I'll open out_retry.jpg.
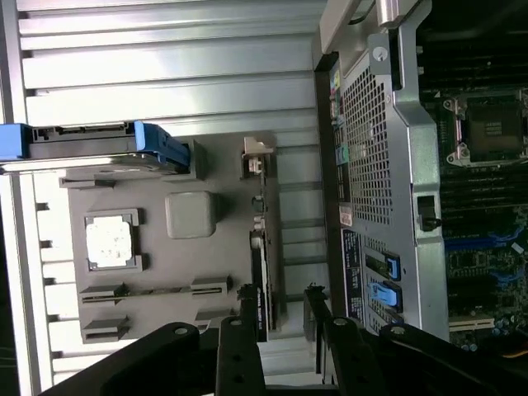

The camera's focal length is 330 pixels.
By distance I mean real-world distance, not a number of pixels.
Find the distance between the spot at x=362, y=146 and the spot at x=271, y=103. Looks like 12.6 centimeters.
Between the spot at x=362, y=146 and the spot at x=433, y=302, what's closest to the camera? The spot at x=433, y=302, it seems.
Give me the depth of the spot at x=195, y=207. Roughly 19.7 centimeters.
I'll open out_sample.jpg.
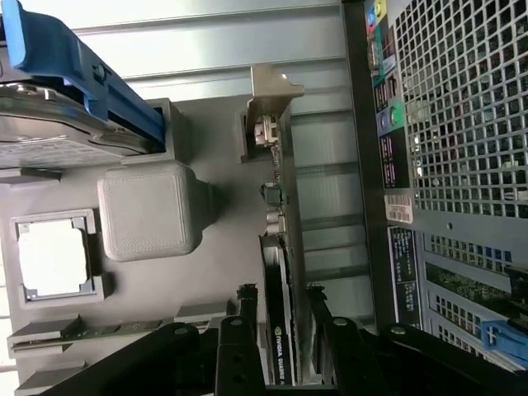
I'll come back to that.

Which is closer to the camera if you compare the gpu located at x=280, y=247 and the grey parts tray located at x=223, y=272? The gpu is in front.
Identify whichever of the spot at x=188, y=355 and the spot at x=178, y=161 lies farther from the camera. The spot at x=178, y=161.
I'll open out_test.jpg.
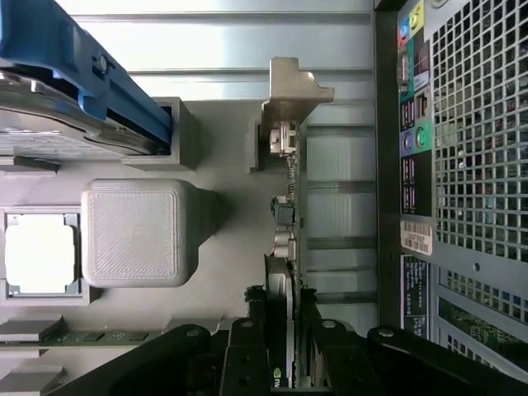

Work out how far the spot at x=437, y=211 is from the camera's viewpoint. It's about 17.1 centimeters away.
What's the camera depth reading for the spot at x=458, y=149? Roughly 15.3 centimeters.
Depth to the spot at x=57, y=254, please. The camera is 20.3 centimeters from the spot at x=57, y=254.
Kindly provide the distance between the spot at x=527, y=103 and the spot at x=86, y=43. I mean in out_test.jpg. Estimated: 14.4 centimeters.
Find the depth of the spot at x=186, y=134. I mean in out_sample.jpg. It's about 22.8 centimeters away.
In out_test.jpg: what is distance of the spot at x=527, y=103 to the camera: About 11.3 centimeters.
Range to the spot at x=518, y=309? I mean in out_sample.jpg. About 12.2 centimeters from the camera.
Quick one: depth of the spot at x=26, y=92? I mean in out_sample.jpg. 9.0 centimeters, roughly.
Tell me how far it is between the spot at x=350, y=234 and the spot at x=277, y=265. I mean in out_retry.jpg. About 8.3 centimeters, straight-line.
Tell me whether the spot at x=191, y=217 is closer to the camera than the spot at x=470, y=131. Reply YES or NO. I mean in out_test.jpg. YES
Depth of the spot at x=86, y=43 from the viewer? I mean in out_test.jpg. Around 8.8 centimeters.
